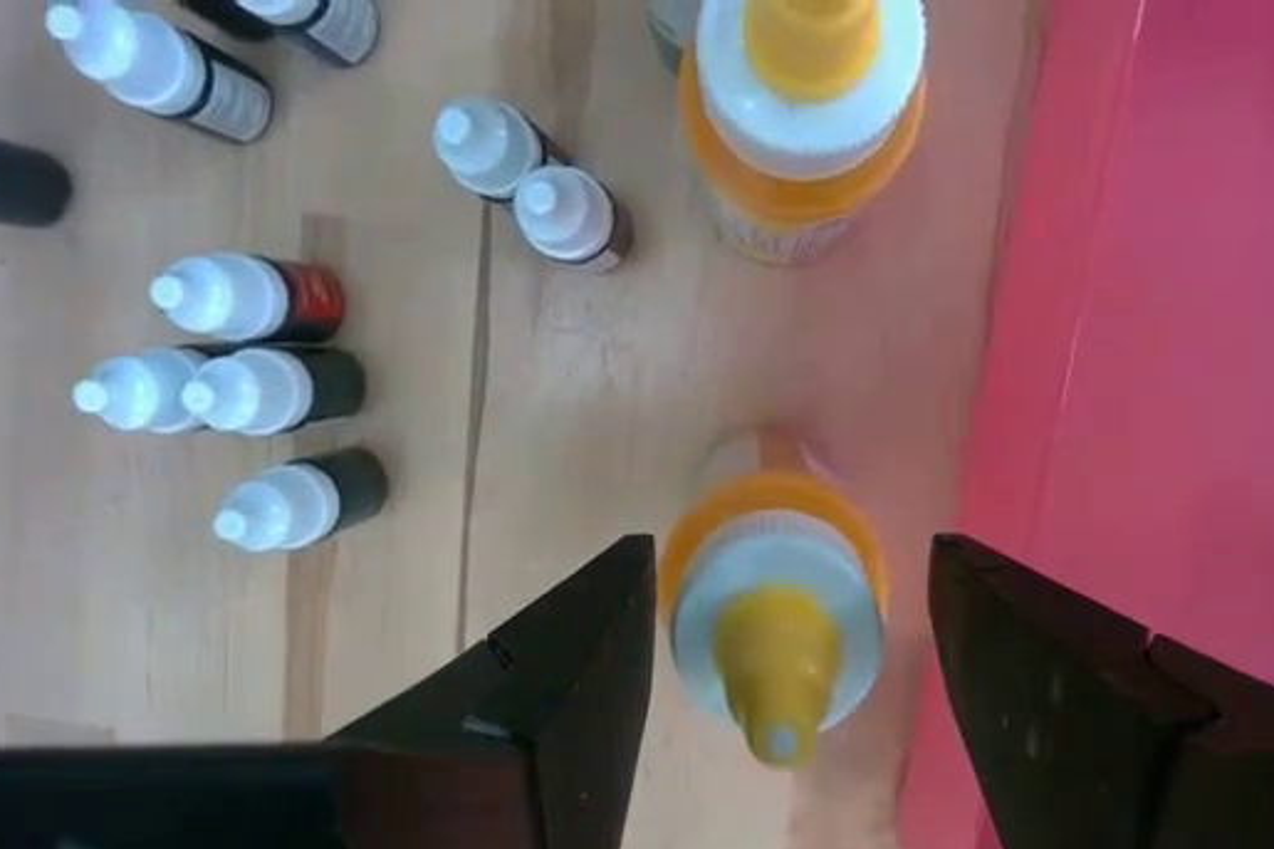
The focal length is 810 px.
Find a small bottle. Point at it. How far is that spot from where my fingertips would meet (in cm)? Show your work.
Where the fingertips would meet: at (811, 582), depth ≈ 10.9 cm
Small bottle: at (310, 496), depth ≈ 16.5 cm
Ahead = object depth − fingertip depth = 16.5 − 10.9 = 5.6 cm
Right of the fingertips ≈ -9.7 cm
Down from the fingertips ≈ -0.8 cm
Distance = √(ahead² + right² + down²) = √(5.6² + (-9.7)² + (-0.8)²) = 11.2 cm
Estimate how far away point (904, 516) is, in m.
0.194
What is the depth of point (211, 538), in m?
0.200
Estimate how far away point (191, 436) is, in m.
0.197
